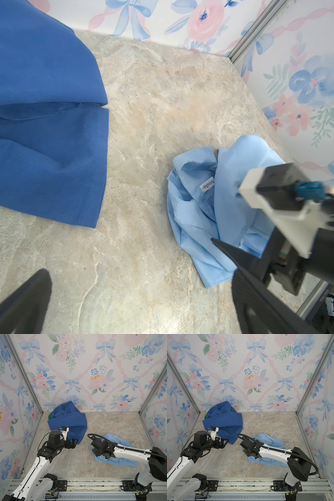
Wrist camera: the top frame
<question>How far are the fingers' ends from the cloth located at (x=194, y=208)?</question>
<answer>About 24.7 cm straight-line.</answer>
